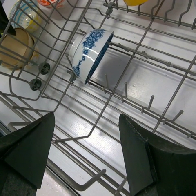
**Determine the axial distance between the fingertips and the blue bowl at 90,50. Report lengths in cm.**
It's 15.5 cm.

